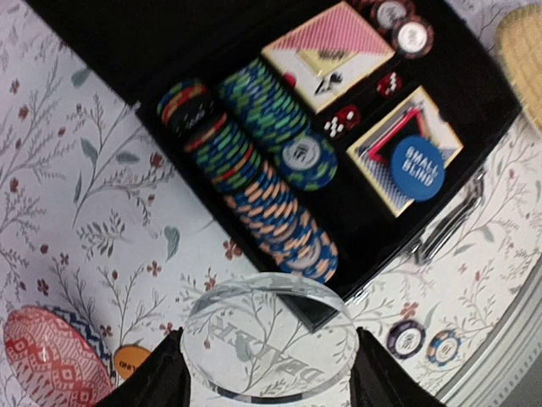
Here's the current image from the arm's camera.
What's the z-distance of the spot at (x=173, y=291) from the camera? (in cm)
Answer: Roughly 22.0 cm from the viewpoint.
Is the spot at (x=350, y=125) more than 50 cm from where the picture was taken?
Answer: No
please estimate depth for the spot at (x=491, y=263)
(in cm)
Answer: 23.5 cm or so.
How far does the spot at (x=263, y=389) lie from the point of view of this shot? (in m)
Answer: It's 0.090 m away.
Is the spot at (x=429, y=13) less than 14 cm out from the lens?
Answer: No
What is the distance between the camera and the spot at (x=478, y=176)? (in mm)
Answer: It's roughly 233 mm from the lens.
